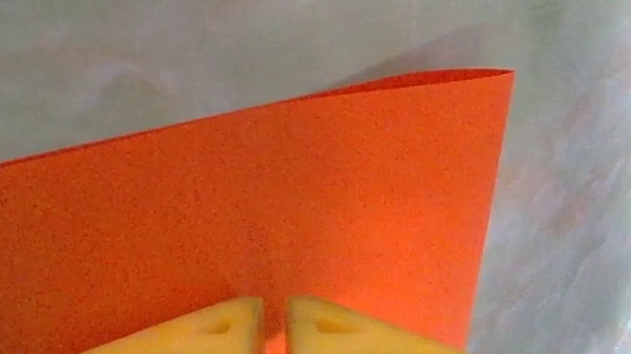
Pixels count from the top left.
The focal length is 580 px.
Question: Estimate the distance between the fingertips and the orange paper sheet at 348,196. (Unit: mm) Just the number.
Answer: 20

